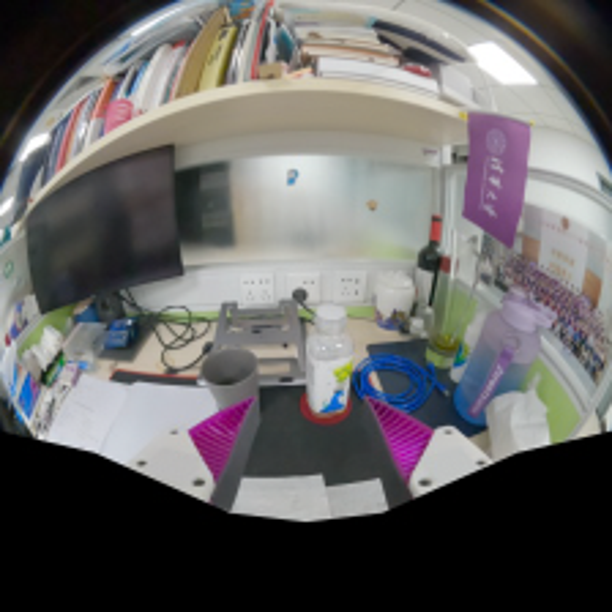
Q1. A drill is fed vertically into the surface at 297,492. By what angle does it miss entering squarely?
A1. About 1 degree

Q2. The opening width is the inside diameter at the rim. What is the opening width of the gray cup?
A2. About 7.7cm

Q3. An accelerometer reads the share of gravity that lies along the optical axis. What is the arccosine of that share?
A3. About 62 degrees

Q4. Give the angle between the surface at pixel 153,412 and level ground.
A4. About 0 degrees

